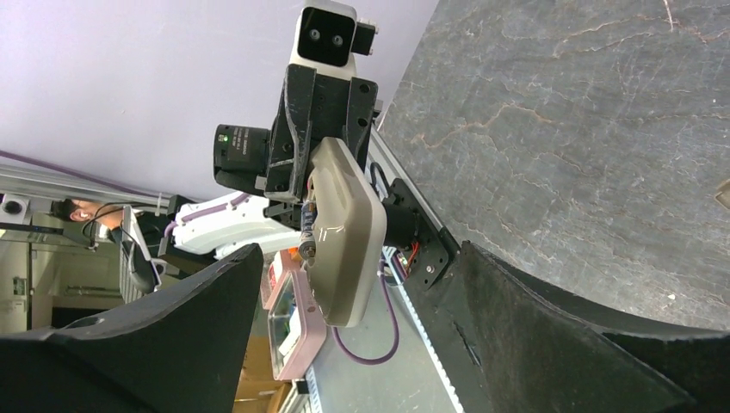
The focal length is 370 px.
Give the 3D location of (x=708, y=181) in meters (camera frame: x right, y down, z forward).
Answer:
(0.252, -0.018, 0.269)

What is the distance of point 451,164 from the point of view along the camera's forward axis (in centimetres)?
52.4

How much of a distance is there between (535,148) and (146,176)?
2.254 ft

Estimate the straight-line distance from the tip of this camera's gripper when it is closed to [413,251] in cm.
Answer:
40.1

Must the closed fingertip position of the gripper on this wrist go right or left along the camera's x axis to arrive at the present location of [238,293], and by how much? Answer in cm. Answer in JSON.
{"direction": "left", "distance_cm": 3.9}

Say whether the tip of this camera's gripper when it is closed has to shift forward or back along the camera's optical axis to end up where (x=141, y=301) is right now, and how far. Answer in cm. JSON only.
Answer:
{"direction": "back", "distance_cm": 6.1}

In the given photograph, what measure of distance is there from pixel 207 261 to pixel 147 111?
308 mm

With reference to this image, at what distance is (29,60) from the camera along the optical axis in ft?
1.843

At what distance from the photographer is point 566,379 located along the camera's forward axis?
0.071 meters

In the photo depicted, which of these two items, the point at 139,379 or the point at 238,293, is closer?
the point at 139,379

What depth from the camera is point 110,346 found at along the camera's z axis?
0.198 ft

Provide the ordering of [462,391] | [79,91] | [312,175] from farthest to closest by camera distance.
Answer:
[79,91], [462,391], [312,175]

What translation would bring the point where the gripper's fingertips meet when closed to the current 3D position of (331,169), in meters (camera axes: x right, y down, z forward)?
(-0.013, -0.034, 0.016)

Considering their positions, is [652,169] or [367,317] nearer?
[652,169]

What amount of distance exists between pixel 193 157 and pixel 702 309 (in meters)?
0.754

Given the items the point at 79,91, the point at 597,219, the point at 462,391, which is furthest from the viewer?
the point at 79,91

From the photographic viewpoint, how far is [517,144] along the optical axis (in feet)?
1.401

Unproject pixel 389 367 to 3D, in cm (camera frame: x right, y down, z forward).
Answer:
(4.0, 24.2, 55.7)

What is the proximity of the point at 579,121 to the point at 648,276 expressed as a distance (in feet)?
0.519

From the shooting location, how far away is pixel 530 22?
44.1 cm

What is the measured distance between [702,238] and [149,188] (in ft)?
2.693

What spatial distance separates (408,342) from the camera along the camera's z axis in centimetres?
52.9

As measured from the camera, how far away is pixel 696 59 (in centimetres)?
28.8

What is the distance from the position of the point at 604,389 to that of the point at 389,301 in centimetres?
52.7

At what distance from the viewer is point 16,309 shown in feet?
16.201

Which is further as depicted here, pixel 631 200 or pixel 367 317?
pixel 367 317

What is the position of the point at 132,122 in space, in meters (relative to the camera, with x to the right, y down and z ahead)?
(-0.410, -0.150, 0.654)
